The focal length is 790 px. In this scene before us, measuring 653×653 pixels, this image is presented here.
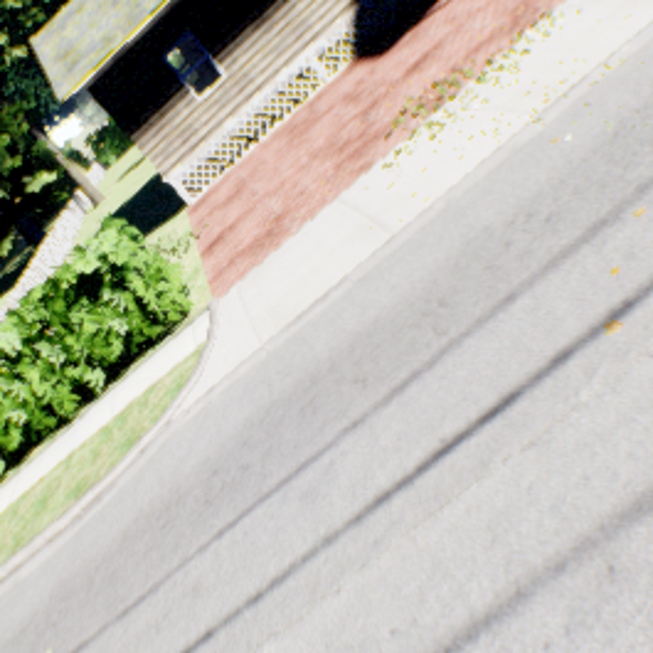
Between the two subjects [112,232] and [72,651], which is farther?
[112,232]

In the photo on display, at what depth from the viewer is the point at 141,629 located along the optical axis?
265 inches

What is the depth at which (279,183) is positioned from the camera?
54.4ft

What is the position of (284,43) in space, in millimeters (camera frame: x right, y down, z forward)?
(-1271, -7633, 21373)

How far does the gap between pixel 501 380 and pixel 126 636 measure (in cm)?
389

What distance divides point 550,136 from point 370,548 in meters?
5.44

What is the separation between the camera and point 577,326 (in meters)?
6.20

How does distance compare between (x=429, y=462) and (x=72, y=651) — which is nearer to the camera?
(x=429, y=462)

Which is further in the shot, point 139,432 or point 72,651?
point 139,432

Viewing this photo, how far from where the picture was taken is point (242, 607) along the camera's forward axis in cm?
607

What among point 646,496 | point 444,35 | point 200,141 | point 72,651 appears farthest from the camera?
point 200,141

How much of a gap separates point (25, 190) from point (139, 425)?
115ft

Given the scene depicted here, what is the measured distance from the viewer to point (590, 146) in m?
8.36

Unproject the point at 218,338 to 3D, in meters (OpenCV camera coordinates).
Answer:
(-1.63, 0.18, 11.30)

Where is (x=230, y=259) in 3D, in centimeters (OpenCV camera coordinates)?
(-186, -123, 1451)

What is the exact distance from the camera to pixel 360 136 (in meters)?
15.0

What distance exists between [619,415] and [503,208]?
147 inches

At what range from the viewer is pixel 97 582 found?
7994mm

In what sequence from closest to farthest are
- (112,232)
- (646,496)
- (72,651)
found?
(646,496) < (72,651) < (112,232)

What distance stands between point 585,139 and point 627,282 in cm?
283

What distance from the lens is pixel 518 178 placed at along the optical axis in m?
8.87

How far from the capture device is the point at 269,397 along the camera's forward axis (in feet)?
28.5

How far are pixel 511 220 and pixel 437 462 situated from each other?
318 centimetres
